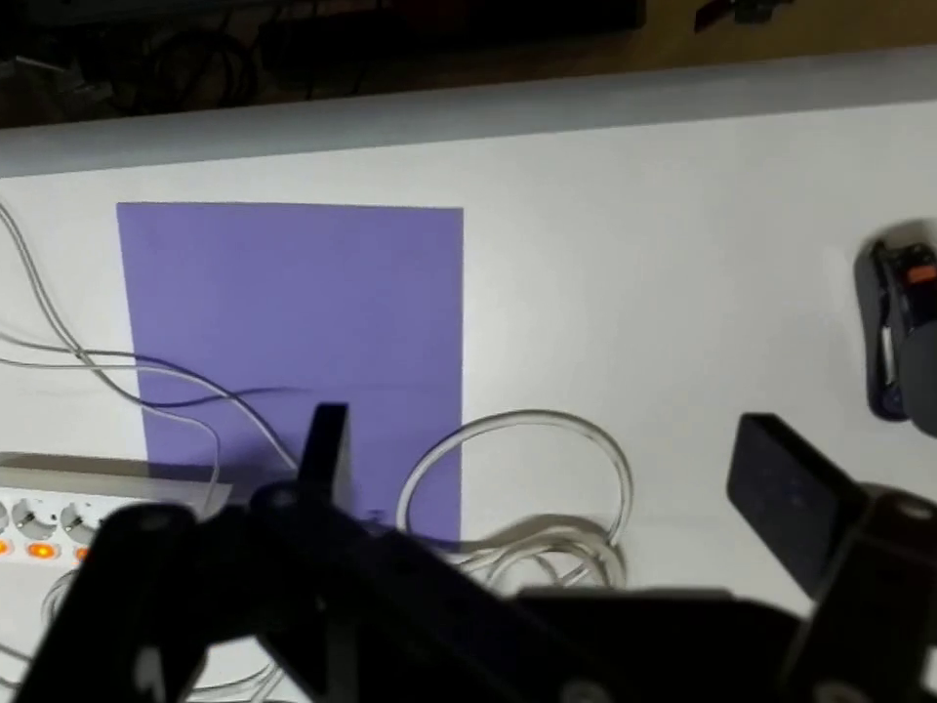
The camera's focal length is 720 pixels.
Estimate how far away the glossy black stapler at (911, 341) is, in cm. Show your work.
Real size: about 12.2 cm
Endpoints: (902, 247), (920, 429)
Size in pixels = sqrt((920 - 902)^2 + (429 - 247)^2) = 183 px
Depth = focal length * real size / size in pixels = 720 * 12.2 / 183 = 48.0 cm
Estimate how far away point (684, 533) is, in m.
0.574
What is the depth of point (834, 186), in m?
0.488
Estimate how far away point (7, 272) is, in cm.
56.1
